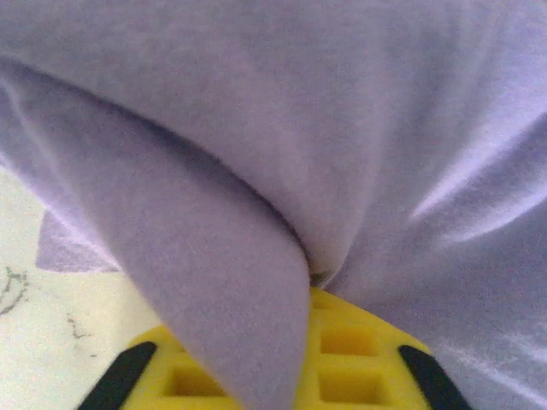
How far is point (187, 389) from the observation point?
60 mm

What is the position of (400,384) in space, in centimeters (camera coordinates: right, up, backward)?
(2.1, -2.9, -5.3)

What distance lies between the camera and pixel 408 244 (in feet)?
0.317

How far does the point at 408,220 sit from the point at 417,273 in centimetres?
1.6

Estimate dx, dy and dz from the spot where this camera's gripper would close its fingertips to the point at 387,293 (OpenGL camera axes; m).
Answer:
(0.033, 0.003, -0.003)

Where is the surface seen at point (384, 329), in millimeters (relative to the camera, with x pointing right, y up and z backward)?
(23, -26, -69)

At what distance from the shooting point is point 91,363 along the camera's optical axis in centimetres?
9.0

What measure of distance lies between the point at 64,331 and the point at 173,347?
0.045m

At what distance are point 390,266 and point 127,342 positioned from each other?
0.077m

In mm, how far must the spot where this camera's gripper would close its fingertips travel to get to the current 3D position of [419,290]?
43

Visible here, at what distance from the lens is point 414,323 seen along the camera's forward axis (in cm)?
10.1

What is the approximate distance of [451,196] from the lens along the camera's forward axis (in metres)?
0.093

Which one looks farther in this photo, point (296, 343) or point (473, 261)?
point (473, 261)

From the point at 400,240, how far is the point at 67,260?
3.57 inches

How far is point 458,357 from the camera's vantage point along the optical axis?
103 millimetres

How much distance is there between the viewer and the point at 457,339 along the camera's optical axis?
10.2 cm

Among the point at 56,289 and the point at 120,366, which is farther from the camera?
the point at 56,289

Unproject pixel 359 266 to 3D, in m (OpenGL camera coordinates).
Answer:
(0.025, -0.018, -0.096)

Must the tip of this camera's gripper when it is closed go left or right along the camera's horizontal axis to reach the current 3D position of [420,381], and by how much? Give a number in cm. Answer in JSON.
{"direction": "right", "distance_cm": 2.3}

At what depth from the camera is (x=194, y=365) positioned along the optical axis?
0.059 m

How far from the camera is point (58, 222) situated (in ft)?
0.276

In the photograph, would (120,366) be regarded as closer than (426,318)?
Yes
